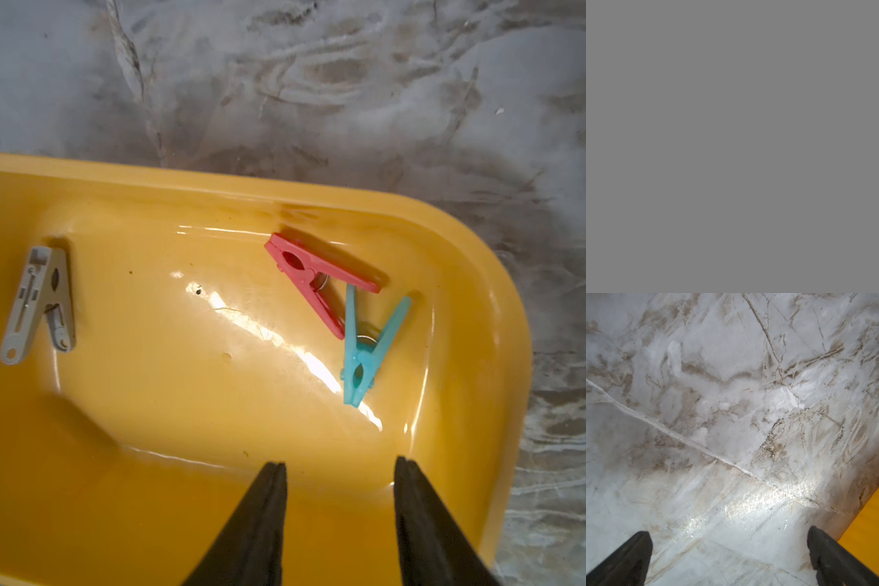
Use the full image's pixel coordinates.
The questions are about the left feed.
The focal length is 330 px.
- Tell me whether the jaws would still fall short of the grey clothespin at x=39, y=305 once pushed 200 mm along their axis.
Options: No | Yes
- No
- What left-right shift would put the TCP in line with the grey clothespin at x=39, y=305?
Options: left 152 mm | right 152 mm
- left 152 mm
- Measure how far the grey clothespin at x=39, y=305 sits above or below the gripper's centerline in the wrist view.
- up 9 mm
